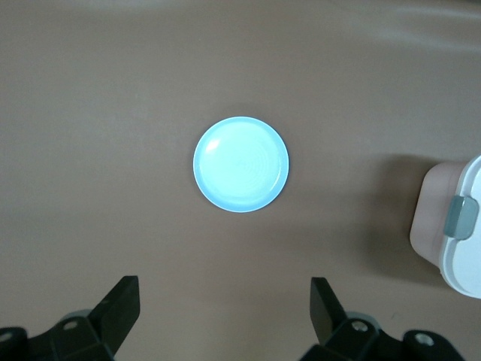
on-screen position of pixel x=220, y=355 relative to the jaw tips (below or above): below
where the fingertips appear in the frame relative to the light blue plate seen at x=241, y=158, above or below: below
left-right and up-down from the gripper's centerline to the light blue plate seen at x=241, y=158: right 7 mm, then up 76 mm
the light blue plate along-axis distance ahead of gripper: 423 mm
